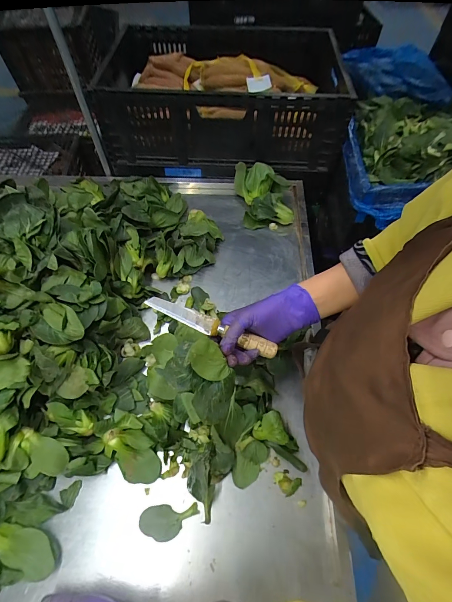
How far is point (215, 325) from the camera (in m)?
0.453
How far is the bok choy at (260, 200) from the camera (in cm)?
79.3
